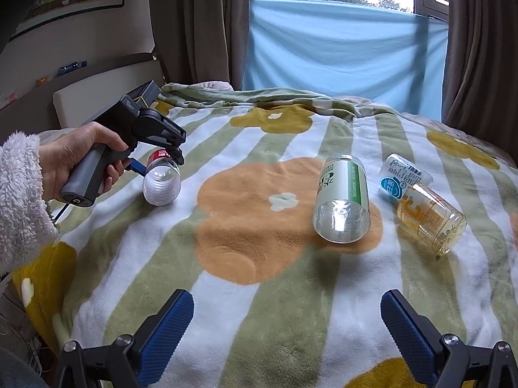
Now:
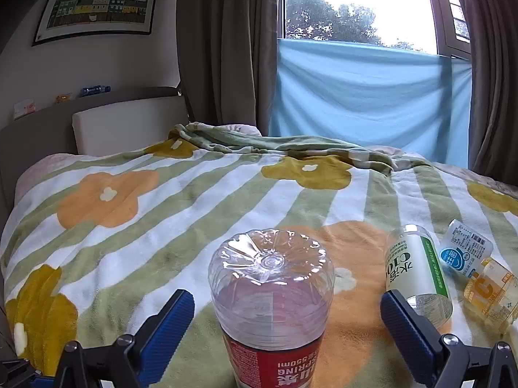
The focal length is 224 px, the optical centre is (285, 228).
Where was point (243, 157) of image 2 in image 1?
[215, 110]
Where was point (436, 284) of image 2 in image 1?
[351, 194]
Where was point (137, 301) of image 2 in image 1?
[124, 231]
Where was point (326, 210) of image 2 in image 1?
[283, 150]
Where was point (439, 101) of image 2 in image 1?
[413, 56]
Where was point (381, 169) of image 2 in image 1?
[343, 116]
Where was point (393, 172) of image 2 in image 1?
[355, 118]
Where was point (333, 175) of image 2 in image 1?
[295, 121]
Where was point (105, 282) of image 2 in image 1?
[98, 224]
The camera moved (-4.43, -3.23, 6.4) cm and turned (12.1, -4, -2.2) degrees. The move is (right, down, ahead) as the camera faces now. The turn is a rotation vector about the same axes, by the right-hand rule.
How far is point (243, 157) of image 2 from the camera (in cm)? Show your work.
Same point in image 1: (215, 110)
Lens distortion: too large to triangulate
Depth by eye ~ 67.0 cm
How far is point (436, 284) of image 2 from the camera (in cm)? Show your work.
Same point in image 1: (351, 194)
Lens distortion: too large to triangulate
Depth by eye ~ 15.2 cm
